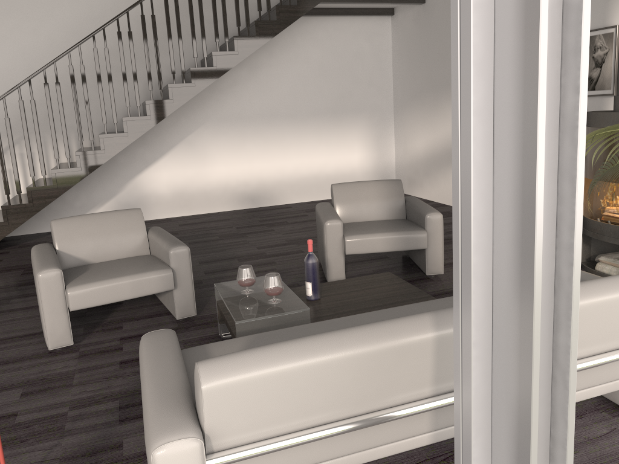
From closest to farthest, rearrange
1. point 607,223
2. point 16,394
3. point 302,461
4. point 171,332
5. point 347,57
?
point 302,461 → point 171,332 → point 16,394 → point 607,223 → point 347,57

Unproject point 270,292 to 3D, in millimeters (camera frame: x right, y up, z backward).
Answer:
(-211, -439, -2904)

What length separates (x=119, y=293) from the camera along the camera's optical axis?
132 inches

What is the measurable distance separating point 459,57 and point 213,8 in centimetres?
576

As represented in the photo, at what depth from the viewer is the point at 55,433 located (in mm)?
2449

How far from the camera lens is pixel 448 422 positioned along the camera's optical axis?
1.89 metres

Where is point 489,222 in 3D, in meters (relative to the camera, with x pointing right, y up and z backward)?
(0.39, -0.02, -1.17)

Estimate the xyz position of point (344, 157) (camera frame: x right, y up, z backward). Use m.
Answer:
(0.53, 0.83, -8.22)

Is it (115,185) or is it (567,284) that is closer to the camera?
(567,284)

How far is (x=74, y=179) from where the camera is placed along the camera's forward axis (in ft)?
20.1

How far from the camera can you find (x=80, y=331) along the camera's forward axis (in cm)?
362

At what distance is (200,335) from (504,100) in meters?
2.79

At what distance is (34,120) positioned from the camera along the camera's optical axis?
5888 mm

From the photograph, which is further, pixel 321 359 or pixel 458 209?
pixel 321 359

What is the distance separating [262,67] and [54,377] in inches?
218

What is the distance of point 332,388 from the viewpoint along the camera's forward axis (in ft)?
5.29

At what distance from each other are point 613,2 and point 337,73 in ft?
13.4

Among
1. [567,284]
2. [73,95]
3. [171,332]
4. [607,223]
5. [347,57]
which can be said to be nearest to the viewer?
[567,284]

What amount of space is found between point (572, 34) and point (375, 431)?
4.39 feet

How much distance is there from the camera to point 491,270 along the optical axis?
119 cm

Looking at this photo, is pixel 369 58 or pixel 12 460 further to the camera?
pixel 369 58

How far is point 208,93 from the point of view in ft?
24.3

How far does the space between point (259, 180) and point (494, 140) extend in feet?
22.3
